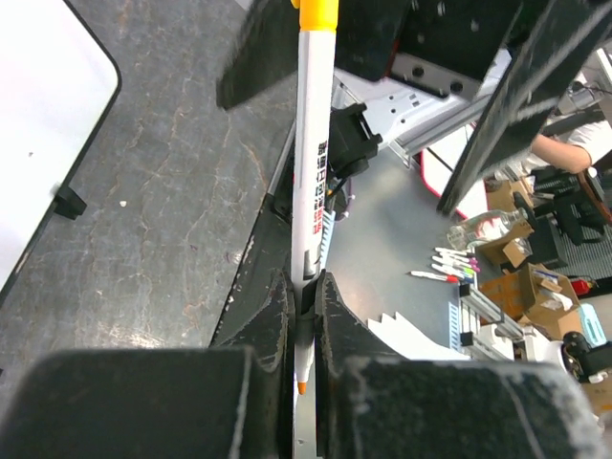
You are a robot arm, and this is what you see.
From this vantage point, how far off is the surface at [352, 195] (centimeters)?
66.6 cm
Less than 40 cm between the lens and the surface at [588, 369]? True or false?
false
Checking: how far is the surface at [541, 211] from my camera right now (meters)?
3.286 m
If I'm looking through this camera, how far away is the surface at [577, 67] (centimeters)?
14.3 cm
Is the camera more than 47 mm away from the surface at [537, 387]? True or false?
false
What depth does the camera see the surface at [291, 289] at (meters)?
0.124 m
